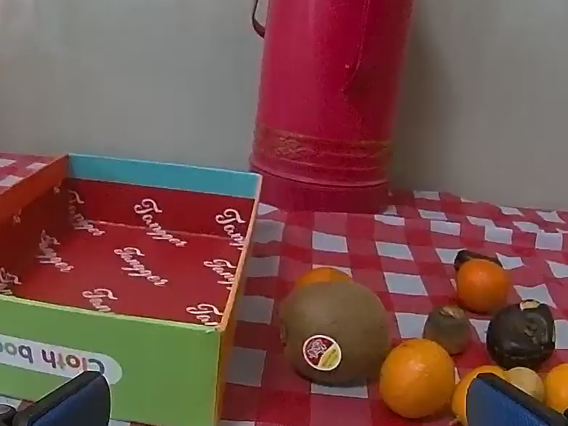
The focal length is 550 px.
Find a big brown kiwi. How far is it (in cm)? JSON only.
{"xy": [336, 326], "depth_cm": 27.1}
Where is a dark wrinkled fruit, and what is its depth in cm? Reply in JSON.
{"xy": [522, 333], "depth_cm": 31.0}
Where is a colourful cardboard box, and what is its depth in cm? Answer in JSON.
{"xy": [106, 264], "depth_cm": 37.5}
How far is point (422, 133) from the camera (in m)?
0.644
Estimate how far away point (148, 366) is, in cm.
21.8
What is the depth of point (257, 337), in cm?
31.9
